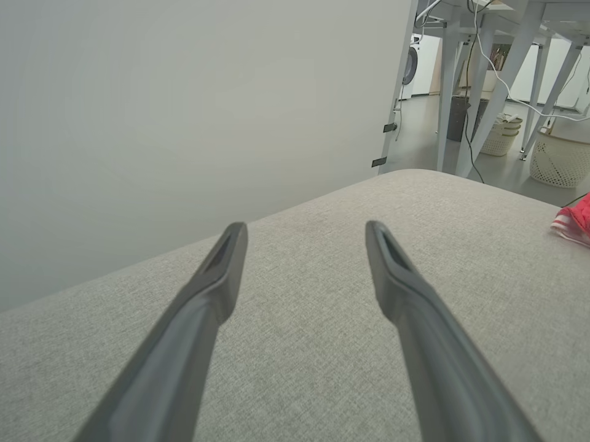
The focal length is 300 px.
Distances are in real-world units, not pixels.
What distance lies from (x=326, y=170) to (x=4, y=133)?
566 millimetres

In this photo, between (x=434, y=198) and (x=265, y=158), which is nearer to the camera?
(x=434, y=198)

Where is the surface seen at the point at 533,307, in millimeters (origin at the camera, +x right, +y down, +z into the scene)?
(195, 71, 242)

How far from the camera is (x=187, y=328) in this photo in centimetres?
6.7

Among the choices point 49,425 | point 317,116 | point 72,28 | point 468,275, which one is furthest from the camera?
point 317,116

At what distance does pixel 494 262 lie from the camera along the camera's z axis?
294 millimetres

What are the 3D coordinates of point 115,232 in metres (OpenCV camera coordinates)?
(-0.279, 0.018, 0.460)

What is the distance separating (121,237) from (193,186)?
0.452 feet

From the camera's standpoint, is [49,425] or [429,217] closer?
[49,425]

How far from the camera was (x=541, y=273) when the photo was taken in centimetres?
28.4

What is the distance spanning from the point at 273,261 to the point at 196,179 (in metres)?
0.292

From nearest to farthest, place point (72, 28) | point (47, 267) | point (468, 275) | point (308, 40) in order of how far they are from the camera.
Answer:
1. point (468, 275)
2. point (72, 28)
3. point (47, 267)
4. point (308, 40)

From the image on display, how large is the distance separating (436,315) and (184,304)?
0.193ft

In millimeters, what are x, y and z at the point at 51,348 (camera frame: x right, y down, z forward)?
(-160, 84, 192)

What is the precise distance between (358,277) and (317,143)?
45.5 centimetres

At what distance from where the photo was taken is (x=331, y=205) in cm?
41.7

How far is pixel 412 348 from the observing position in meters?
0.068

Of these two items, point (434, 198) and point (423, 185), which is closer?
point (434, 198)

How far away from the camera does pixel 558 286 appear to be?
26.9 centimetres

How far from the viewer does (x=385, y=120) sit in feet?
2.588

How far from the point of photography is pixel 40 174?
36.9cm

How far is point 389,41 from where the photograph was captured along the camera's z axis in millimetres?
673

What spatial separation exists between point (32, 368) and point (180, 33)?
0.416 m
